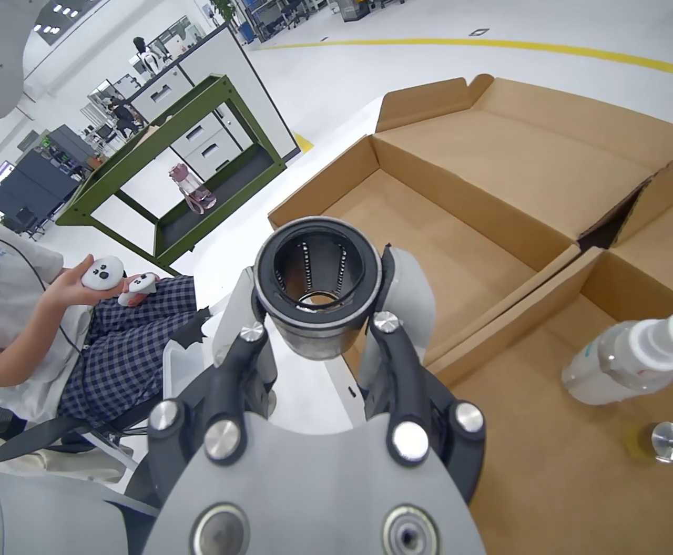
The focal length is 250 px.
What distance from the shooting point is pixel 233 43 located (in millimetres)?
1465

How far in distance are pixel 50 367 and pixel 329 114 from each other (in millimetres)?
2274

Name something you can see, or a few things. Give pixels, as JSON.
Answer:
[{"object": "bottle", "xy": [616, 362]}, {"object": "metal knob", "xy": [662, 435]}, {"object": "dark cylindrical bearing sleeve", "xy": [316, 294]}]

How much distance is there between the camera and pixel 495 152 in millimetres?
288

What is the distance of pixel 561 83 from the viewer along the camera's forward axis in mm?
1110

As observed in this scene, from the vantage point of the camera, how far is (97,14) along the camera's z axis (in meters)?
3.938

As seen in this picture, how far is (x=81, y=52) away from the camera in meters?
4.127

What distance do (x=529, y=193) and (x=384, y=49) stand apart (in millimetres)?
3029

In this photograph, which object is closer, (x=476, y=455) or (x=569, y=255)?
(x=476, y=455)

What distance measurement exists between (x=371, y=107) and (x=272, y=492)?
2.200ft

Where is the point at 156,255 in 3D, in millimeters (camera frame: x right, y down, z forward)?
(-679, -52, 1011)

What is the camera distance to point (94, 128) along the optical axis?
4598 mm

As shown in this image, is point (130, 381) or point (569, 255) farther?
point (130, 381)

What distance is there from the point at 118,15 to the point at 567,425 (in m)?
7.306

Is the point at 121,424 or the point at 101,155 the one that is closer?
the point at 121,424

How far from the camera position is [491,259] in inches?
10.66

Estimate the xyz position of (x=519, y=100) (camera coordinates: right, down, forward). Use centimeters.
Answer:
(30.8, -26.5, 36.7)

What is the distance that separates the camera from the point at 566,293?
0.197 m
